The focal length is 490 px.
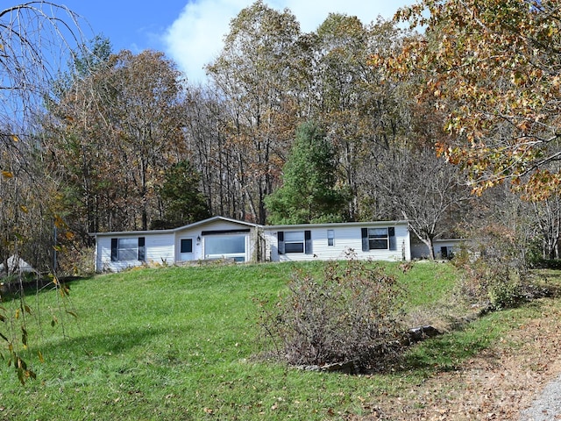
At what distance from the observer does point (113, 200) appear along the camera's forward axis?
30031 mm

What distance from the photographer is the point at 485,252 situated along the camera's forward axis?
588 inches

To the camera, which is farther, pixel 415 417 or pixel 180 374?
pixel 180 374

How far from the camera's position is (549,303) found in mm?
13609

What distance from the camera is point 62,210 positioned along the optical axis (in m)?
22.5

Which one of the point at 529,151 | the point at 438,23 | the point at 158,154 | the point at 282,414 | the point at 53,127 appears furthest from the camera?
the point at 158,154

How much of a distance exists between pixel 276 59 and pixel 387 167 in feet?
34.3

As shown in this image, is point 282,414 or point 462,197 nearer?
point 282,414

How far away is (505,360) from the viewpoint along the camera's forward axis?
351 inches

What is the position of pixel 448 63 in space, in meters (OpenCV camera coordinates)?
(2.71, -2.37, 7.95)

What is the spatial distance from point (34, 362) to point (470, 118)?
322 inches

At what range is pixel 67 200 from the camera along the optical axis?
2541 centimetres

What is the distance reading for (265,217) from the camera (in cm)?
3347

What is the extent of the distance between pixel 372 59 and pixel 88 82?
21.6 feet

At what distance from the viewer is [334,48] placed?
1217 inches

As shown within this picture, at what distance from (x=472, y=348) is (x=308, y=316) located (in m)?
3.82

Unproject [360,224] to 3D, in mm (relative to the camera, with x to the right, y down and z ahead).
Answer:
(3862, 696, 23734)

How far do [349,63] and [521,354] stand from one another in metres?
24.2

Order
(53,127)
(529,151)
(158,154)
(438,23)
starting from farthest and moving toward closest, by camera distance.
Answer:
(158,154), (438,23), (529,151), (53,127)

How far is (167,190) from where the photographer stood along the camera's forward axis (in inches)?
1163

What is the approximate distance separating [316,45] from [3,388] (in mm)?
29068

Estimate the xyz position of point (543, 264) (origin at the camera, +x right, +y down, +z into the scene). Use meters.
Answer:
(10.58, 2.17, 19.86)
